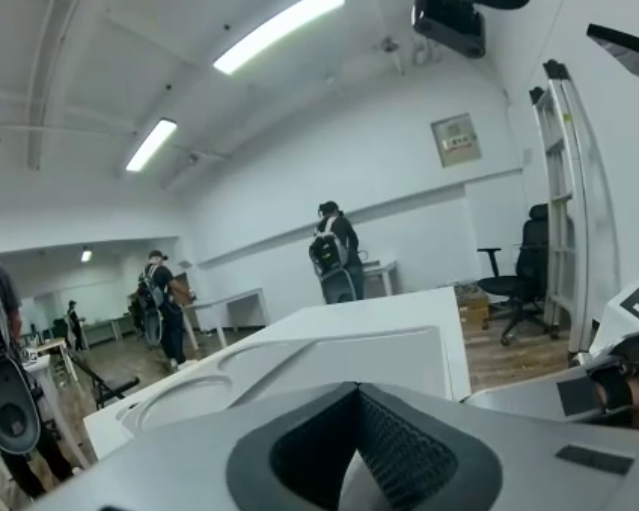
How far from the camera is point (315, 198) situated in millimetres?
2910

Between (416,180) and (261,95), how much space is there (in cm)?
226.2

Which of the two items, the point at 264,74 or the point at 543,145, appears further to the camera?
the point at 264,74

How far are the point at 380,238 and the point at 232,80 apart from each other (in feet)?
8.559

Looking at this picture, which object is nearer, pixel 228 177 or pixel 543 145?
pixel 543 145

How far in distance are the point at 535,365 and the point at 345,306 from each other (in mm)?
1398

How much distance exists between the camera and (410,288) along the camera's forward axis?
258.0 cm

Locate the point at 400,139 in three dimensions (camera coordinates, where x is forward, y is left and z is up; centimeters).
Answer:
(233.7, -87.7, 133.6)

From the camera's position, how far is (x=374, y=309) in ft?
2.154

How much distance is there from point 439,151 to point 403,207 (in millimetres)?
749

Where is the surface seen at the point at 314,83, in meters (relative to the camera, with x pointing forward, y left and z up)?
(2.359, 0.119, 2.018)

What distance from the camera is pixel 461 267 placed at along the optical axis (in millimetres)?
2275

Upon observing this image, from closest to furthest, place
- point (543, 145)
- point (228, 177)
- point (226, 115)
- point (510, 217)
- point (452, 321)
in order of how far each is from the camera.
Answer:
point (452, 321) < point (543, 145) < point (510, 217) < point (226, 115) < point (228, 177)

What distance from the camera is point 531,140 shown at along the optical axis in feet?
4.822

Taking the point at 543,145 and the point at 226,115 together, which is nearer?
the point at 543,145

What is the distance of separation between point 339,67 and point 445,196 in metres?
1.893

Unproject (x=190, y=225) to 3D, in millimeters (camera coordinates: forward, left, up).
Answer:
(4160, 2469, 588)

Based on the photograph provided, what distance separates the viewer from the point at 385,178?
97.76 inches

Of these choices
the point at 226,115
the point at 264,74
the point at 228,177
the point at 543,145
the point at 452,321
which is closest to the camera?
the point at 452,321

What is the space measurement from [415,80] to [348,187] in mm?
1518

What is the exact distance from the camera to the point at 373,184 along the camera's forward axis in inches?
100.63

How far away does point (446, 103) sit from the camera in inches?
79.91

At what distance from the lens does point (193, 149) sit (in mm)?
3052
